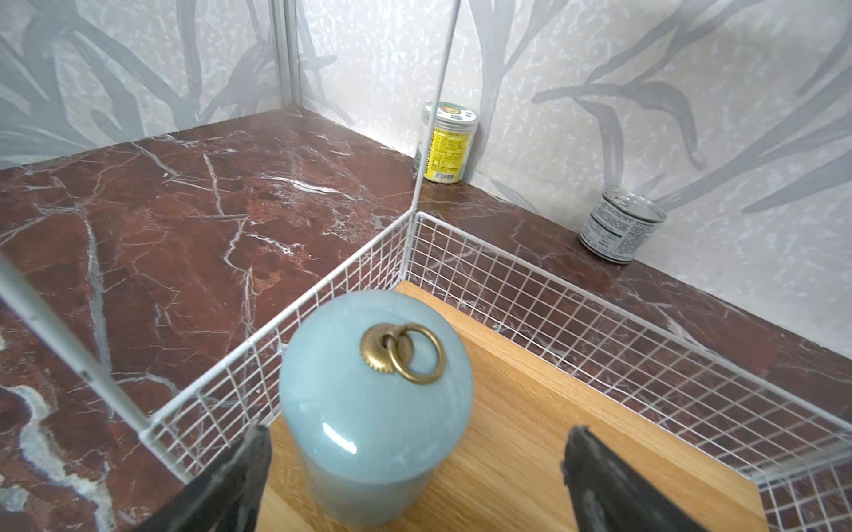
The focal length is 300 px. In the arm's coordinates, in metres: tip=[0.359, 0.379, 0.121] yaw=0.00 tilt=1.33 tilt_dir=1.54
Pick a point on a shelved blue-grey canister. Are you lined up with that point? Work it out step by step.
Shelved blue-grey canister: pixel (377, 379)
Going straight down, the gripper lands at: (412, 458)
Offset right in the image ≈ -0.015 m
Offset up in the image ≈ 0.021 m
Image right, in the arm's axes = (cos(yaw), sin(yaw)) = (cos(0.00), sin(0.00)) = (1.000, 0.000)
Image up, in the arm's axes = (-sin(yaw), cos(yaw)) = (0.000, 1.000)
Move = offset right × image right + offset up × image up = -0.015 × (1.000, 0.000) + 0.021 × (0.000, 1.000) = (-0.015, 0.021) m
Goal = tip + move = (0.359, 0.379) + (-0.015, 0.021) = (0.344, 0.400) m
Length of the move = √((-0.015)² + 0.021²) = 0.026 m
Lined up (within 0.02 m)? 0.026 ≥ 0.02, so no
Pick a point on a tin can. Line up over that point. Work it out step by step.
Tin can: pixel (625, 217)
Going straight down, the gripper lands at: (412, 458)
Offset right in the image ≈ 0.256 m
Offset up in the image ≈ 0.270 m
Image right, in the arm's axes = (cos(yaw), sin(yaw)) = (cos(0.00), sin(0.00)) = (1.000, 0.000)
Image up, in the arm's axes = (-sin(yaw), cos(yaw)) = (0.000, 1.000)
Move = offset right × image right + offset up × image up = 0.256 × (1.000, 0.000) + 0.270 × (0.000, 1.000) = (0.256, 0.270) m
Goal = tip + move = (0.359, 0.379) + (0.256, 0.270) = (0.615, 0.649) m
Length of the move = √(0.256² + 0.270²) = 0.372 m
Lined up to begin with (within 0.02 m)? 0.372 ≥ 0.02, so no
